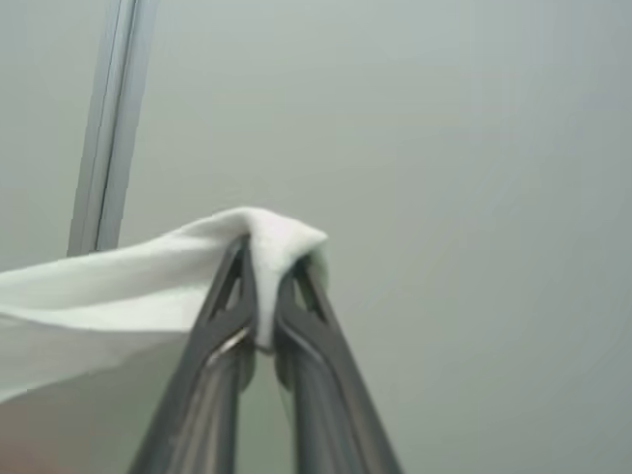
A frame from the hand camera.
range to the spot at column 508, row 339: 69 cm
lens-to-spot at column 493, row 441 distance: 69 cm
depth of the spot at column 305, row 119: 67 cm
